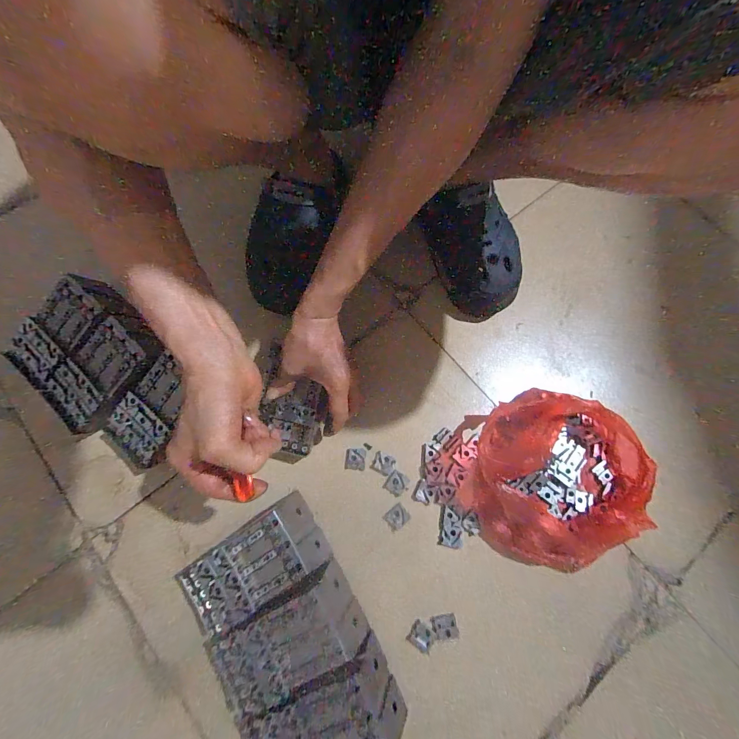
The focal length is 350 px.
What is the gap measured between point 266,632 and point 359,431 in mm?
235

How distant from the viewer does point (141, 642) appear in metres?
0.39

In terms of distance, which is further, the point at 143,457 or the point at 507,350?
the point at 507,350

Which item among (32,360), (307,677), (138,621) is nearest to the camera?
(307,677)

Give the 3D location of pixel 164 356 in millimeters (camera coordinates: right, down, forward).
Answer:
(-249, -16, 427)

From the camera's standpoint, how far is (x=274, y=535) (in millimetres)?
378

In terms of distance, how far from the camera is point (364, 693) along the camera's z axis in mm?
344

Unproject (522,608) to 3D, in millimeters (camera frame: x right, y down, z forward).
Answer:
(184, 287, 421)

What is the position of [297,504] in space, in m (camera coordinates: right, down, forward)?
(-0.086, 0.161, 0.418)

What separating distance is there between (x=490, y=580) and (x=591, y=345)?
0.35 m

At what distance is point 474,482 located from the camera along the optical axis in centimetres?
45.1

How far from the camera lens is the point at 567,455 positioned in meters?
0.45

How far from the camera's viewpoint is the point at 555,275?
53.8 cm

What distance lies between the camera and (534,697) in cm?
39.4

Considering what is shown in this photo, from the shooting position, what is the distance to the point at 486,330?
20.14 inches

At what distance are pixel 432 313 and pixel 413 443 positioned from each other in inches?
7.52

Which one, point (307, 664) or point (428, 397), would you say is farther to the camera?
point (428, 397)

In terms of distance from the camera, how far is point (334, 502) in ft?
1.45

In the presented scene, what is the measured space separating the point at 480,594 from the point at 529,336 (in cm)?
34.8

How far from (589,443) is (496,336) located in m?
0.19

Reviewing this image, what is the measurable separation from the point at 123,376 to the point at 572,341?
60.7cm

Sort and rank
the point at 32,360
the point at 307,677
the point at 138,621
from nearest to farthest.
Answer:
the point at 307,677
the point at 138,621
the point at 32,360

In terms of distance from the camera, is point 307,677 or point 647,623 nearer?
point 307,677
